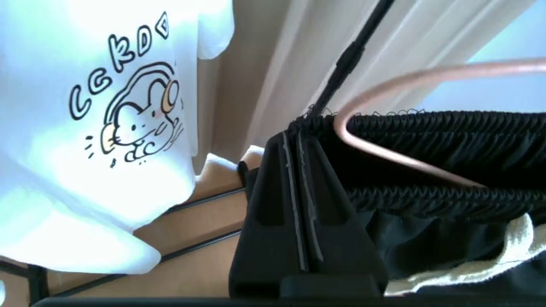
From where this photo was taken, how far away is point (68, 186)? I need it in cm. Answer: 34.8
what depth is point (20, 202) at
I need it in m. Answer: 0.227
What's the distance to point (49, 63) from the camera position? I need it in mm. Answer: 236
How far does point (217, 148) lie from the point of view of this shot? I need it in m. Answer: 1.152
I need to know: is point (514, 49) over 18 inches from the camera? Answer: yes
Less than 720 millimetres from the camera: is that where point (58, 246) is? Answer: yes
